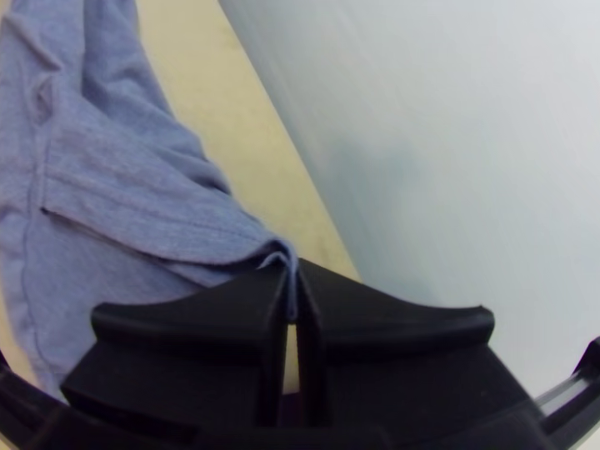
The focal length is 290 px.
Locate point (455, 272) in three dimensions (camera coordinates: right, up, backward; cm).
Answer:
(25.1, -8.3, -41.4)

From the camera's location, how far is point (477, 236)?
36.8 centimetres

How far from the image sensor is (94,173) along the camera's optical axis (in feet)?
0.48

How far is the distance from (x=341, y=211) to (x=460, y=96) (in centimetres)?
27.5

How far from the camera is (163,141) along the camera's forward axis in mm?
196

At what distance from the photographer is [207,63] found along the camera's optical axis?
0.27 m

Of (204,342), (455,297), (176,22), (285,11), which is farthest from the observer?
(455,297)

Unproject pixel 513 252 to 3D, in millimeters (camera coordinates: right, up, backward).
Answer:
(318, -51, -339)

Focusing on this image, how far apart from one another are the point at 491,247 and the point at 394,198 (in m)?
0.17

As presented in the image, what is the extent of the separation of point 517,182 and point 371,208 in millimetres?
239

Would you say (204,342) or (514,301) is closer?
(204,342)

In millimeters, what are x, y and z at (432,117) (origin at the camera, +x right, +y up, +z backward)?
(182, 140, -338)

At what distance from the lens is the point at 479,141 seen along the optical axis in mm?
313

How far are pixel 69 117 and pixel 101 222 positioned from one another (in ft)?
0.25

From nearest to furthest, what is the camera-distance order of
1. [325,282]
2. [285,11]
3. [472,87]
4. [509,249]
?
1. [325,282]
2. [472,87]
3. [509,249]
4. [285,11]

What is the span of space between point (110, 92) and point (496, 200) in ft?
1.50

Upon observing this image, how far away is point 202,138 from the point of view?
0.26 meters

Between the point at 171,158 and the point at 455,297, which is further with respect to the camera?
the point at 455,297

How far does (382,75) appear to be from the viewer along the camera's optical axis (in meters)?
0.35

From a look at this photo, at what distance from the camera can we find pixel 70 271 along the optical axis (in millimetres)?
146

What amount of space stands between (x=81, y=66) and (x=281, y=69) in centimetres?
35.4

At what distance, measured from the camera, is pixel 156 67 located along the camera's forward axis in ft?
0.75
